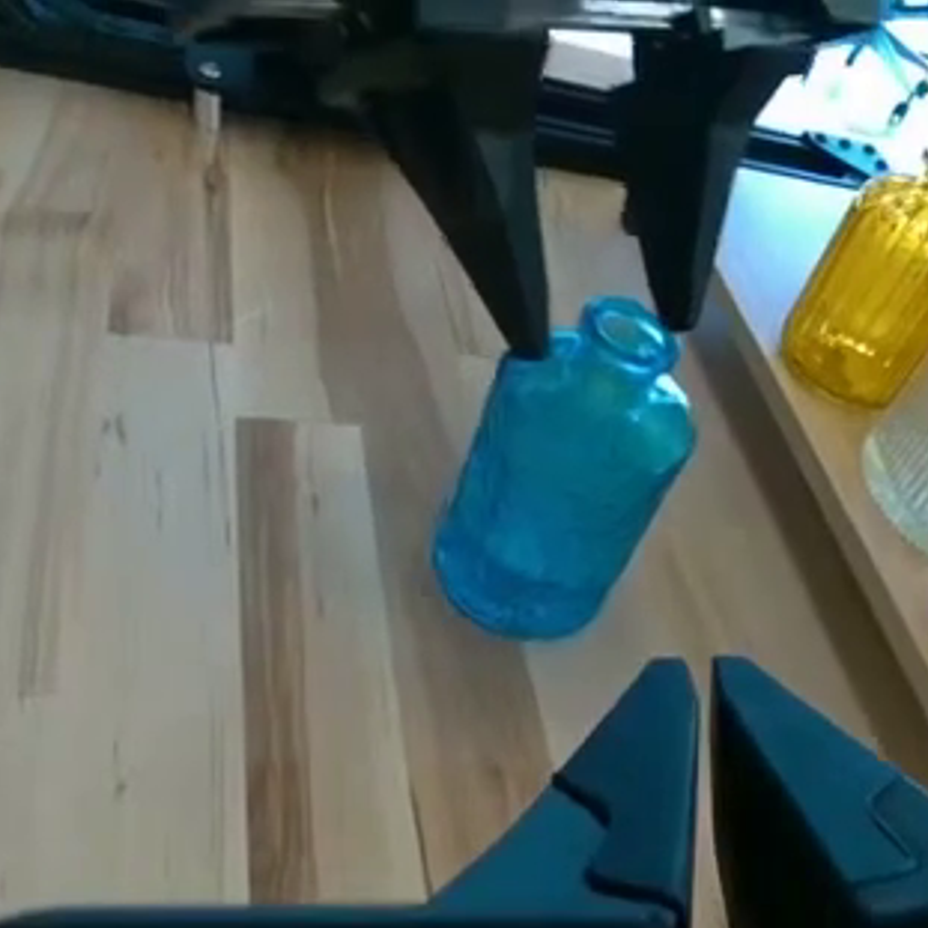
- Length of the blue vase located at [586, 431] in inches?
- 4.3 inches or so.
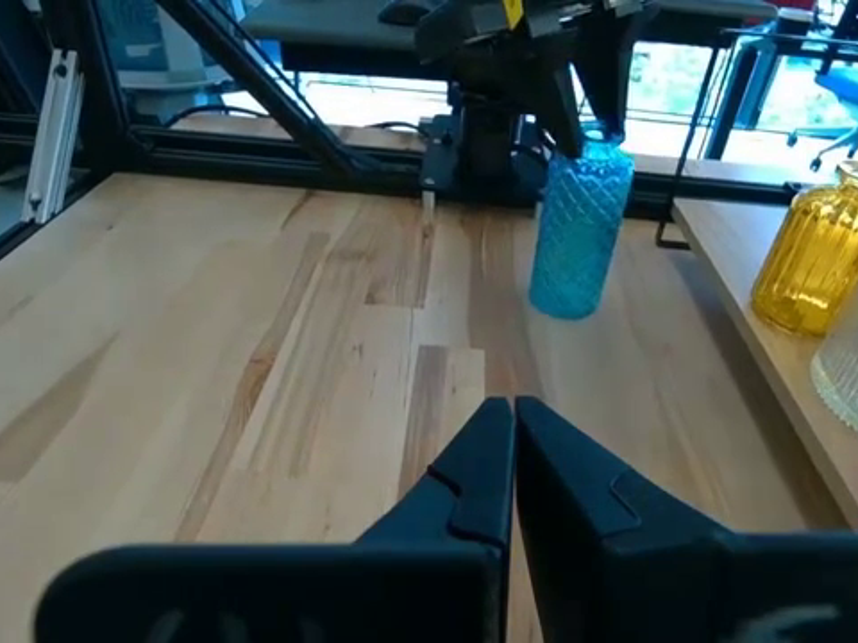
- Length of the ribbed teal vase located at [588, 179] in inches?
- 5.2 inches or so.
